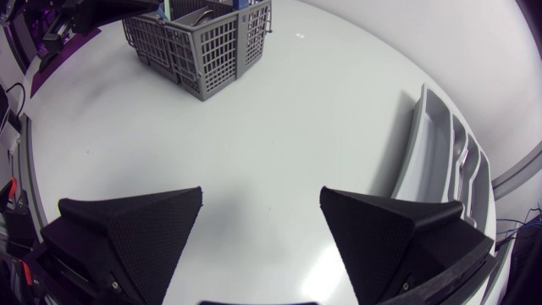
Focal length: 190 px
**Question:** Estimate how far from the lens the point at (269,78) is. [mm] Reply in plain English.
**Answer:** Approximately 297 millimeters.

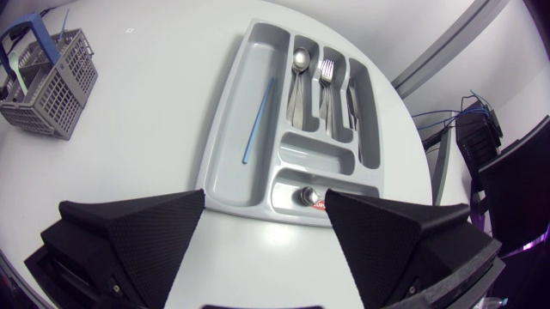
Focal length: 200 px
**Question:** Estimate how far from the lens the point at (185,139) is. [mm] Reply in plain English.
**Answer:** Approximately 265 millimeters.

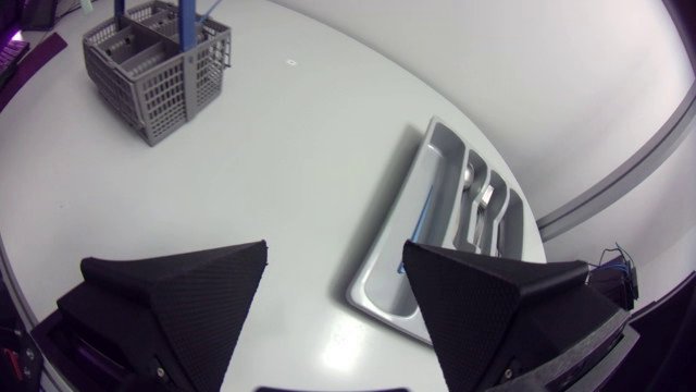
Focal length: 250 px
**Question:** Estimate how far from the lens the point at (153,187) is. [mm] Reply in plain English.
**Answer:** Approximately 235 millimeters.

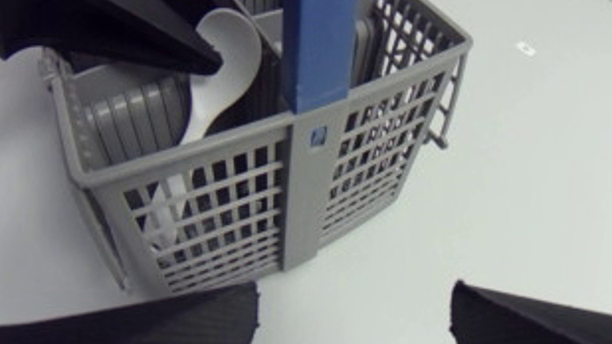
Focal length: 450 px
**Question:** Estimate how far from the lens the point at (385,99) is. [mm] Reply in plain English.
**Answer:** Approximately 157 millimeters.

